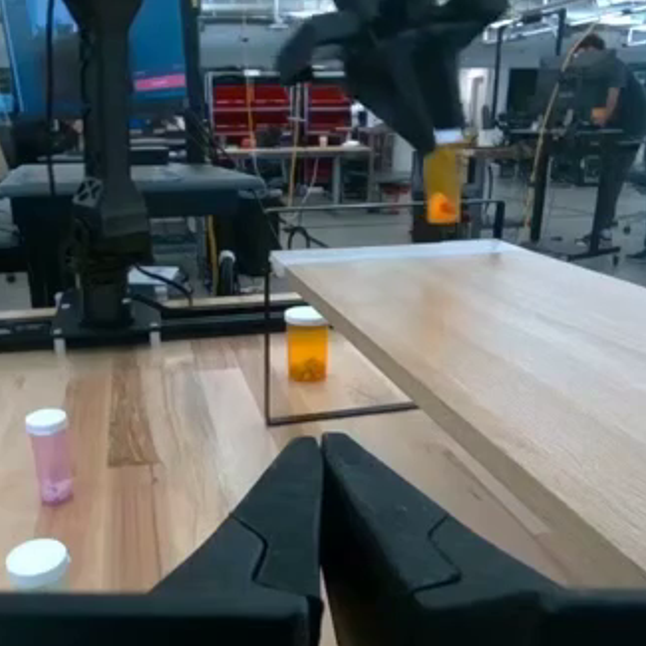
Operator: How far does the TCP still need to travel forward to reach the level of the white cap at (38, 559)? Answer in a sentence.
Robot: Only counting the approach direction, the white cap at (38, 559) is forward of the fingertip plane by 13.8 centimeters.
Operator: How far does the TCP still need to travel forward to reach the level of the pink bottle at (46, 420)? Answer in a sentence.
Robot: Only counting the approach direction, the pink bottle at (46, 420) is forward of the fingertip plane by 28.3 centimeters.
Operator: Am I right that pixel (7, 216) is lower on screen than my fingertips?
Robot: No.
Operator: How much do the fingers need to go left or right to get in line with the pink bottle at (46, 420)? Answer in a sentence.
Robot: To line the gripper up with the pink bottle at (46, 420), it needs to move 15.0 centimeters to the left.
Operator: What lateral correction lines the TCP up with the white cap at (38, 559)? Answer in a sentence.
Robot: To be in line with the white cap at (38, 559), the fingertips should slide 10.8 centimeters to the left.
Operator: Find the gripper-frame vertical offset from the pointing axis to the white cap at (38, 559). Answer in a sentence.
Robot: The up/down offset of the white cap at (38, 559) from the tool axis, in the end effector's frame, is 13.0 centimeters down.
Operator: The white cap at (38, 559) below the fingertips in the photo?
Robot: Yes.
